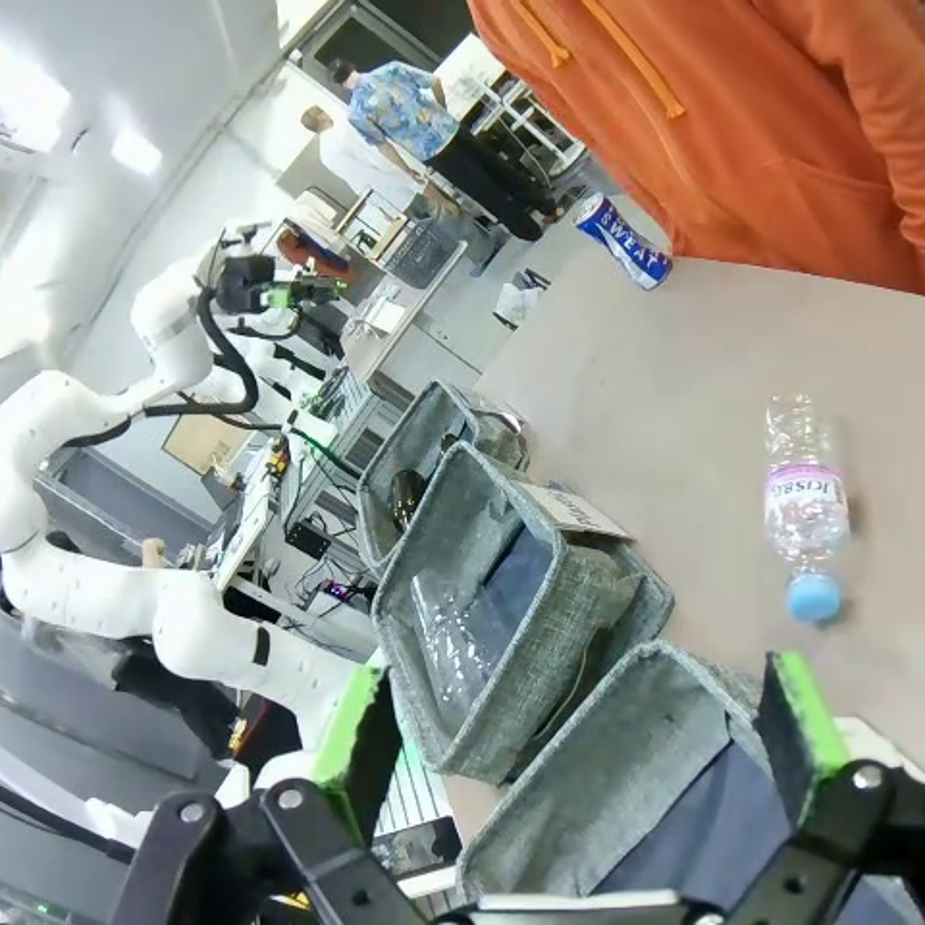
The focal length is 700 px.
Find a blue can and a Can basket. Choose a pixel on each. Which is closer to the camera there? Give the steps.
Blue can: pixel (621, 241), depth ≈ 80.6 cm
Can basket: pixel (584, 740), depth ≈ 41.4 cm
Compare the depths: 41.4 < 80.6
Closer to the camera: Can basket
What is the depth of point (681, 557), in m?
0.550
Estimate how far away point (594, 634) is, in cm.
50.8
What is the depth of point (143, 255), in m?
4.698
